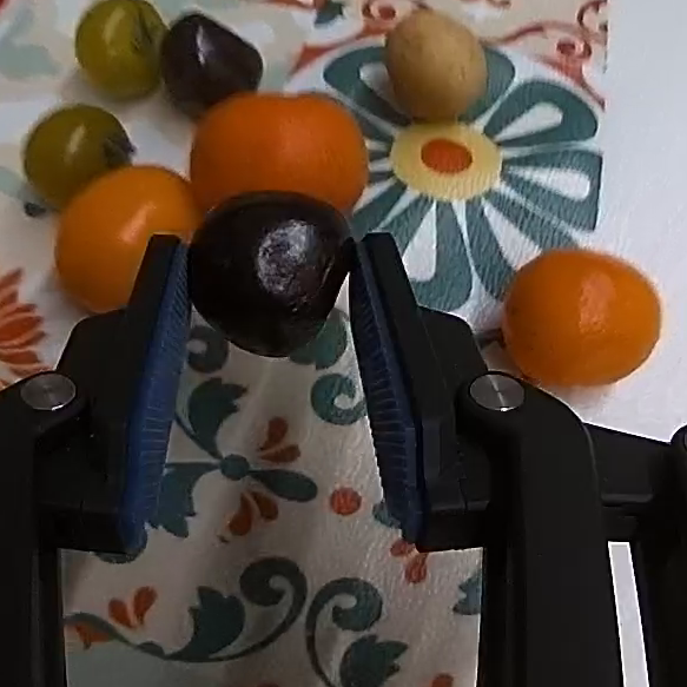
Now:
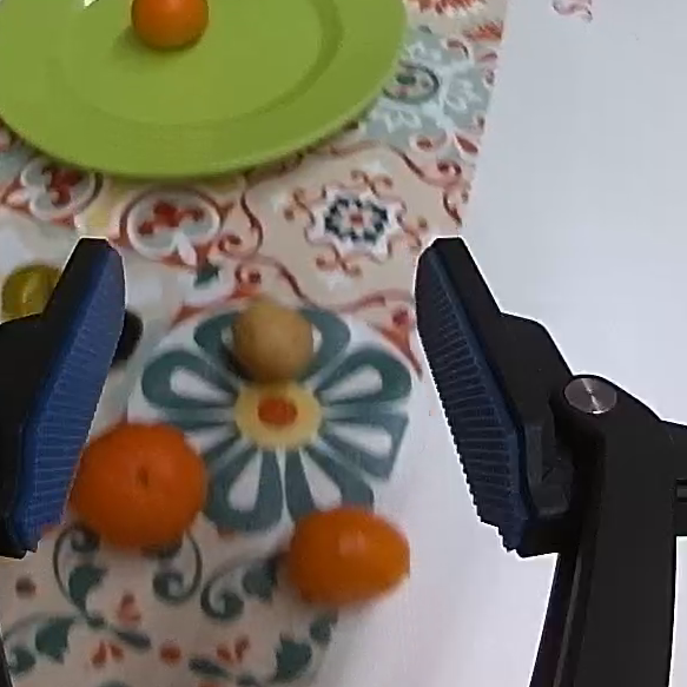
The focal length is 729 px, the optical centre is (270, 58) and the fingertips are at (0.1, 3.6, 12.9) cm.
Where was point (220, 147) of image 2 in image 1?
out of view
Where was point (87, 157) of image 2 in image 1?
out of view
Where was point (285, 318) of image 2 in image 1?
[450, 23]
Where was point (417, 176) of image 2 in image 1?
out of view
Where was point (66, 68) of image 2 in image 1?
out of view
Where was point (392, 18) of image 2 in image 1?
out of view
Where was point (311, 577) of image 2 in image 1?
[540, 358]
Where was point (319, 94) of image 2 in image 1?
out of view
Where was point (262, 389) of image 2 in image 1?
[422, 130]
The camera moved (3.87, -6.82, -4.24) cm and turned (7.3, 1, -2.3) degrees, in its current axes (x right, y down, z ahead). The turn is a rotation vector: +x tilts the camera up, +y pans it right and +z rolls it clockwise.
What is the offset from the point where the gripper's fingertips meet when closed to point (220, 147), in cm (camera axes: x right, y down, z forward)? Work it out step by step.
Same point in image 1: out of view, so can't triangulate
Depth by eye: about 30.0 cm
Right of the camera = (x - centre x) * depth / focal length = (220 - 270) * 30.0 / 729 = -2.1 cm
Down from the camera = (y - centre y) * depth / focal length = (147 - 58) * 30.0 / 729 = 3.7 cm
From the fingertips = (right, down, depth) - fingertips = (-2.1, 3.7, 30.0) - (0.1, 3.6, 12.9) = (-2.2, 0.1, 17.1) cm
Between the fingers? no
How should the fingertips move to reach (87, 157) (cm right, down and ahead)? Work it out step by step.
Same point in image 1: out of view, so can't triangulate
Depth by eye: about 29.6 cm
Right of the camera: about -7.7 cm
Down from the camera: about 4.1 cm
From the fingertips = (right, down, depth) - fingertips = (-7.7, 4.1, 29.6) - (0.1, 3.6, 12.9) = (-7.8, 0.5, 16.7) cm
Between the fingers? no
